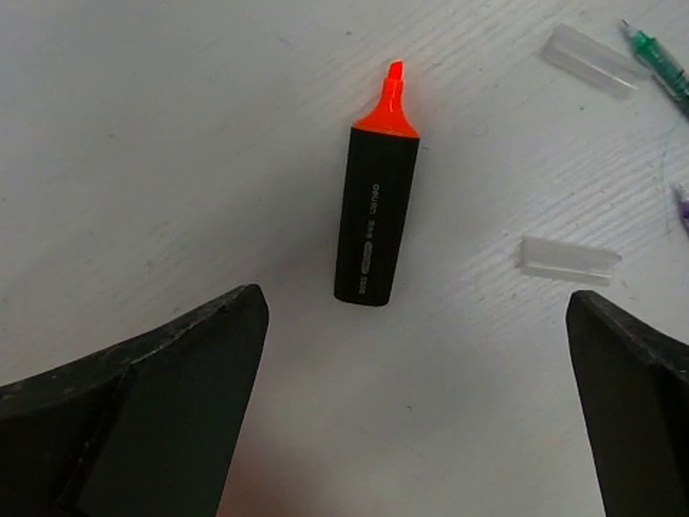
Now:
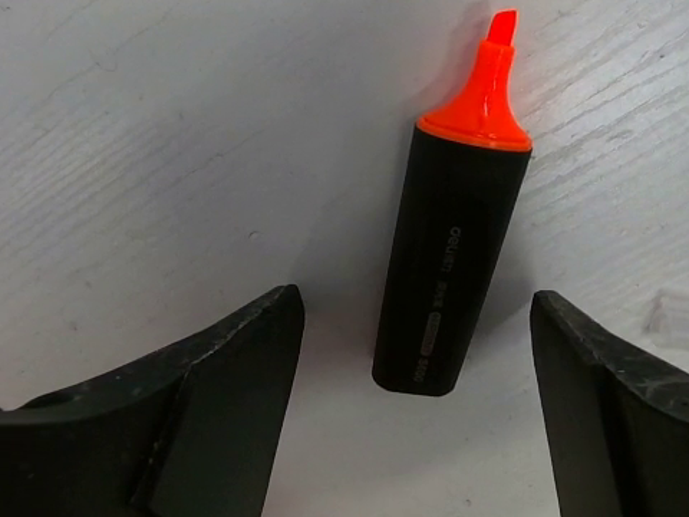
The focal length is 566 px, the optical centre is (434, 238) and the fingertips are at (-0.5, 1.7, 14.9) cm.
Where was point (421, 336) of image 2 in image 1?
[361, 260]
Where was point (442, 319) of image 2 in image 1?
[373, 247]
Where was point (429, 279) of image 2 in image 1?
[364, 219]
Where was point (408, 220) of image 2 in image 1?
[350, 183]
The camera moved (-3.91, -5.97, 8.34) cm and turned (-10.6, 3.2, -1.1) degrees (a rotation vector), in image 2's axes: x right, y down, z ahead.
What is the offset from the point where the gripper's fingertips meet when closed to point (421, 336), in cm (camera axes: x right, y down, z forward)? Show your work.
Same point in image 1: (361, 260)
Lens distortion: small
Corrected for the turn = (361, 260) rotated by (10.6, -3.2, 1.1) degrees = (328, 153)
Parallax in y = 153 - 336 = -183 px
Pixels from centre = 153 - 238 = -85 px
Depth = (focal length * move down - pixels from centre * move ahead) / parallax = (566 * (-5.97) - (-85) * 8.34) / (-183) = (-3379.02 - (-708.9)) / (-183) = -2670.12 / (-183) = 14.6 cm
Right of the camera = (x - centre x) * depth / focal length = (421 - 434) * 14.6 / 566 = -0.3 cm
Down from the camera = (y - centre y) * depth / focal length = (336 - 238) * 14.6 / 566 = 2.5 cm
From the fingertips = (right, down, depth) - fingertips = (-0.3, 2.5, 14.6) - (-0.5, 1.7, 14.9) = (0.2, 0.8, -0.3) cm
Between the fingers? yes
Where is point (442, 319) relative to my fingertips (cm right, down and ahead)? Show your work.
Same point in image 1: (373, 247)
Lens distortion: small
Corrected for the turn = (373, 247) rotated by (10.6, -3.2, 1.1) degrees = (340, 139)
Parallax in y = 139 - 319 = -180 px
Pixels from centre = 139 - 238 = -99 px
Depth = (focal length * move down - pixels from centre * move ahead) / parallax = (566 * (-5.97) - (-99) * 8.34) / (-180) = (-3379.02 - (-825.66)) / (-180) = -2553.36 / (-180) = 14.2 cm
Right of the camera = (x - centre x) * depth / focal length = (442 - 434) * 14.2 / 566 = 0.2 cm
Down from the camera = (y - centre y) * depth / focal length = (319 - 238) * 14.2 / 566 = 2.0 cm
From the fingertips = (right, down, depth) - fingertips = (0.2, 2.0, 14.2) - (-0.5, 1.7, 14.9) = (0.7, 0.3, -0.7) cm
Between the fingers? yes
